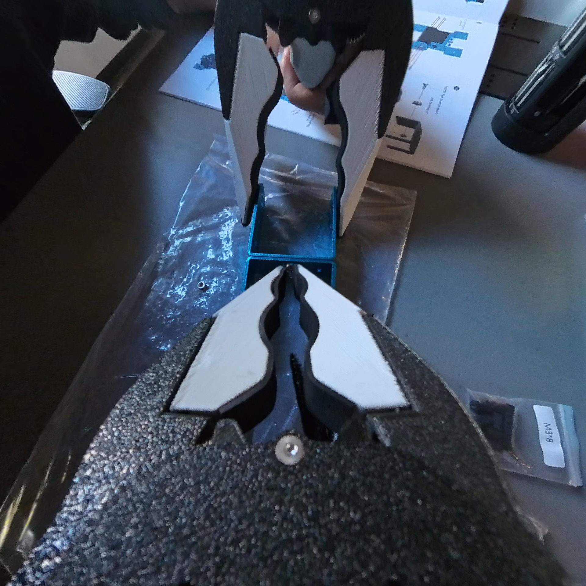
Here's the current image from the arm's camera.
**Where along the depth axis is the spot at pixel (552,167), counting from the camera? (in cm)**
About 20.2 centimeters from the camera.

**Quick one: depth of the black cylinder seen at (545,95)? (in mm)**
About 178 millimeters from the camera.

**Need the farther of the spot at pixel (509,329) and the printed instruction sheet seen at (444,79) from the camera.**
My answer is the printed instruction sheet seen at (444,79).

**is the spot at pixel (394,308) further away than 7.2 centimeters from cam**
Yep

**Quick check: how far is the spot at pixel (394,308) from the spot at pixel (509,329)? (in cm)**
approx 7.4 centimeters

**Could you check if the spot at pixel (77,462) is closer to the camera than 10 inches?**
Yep

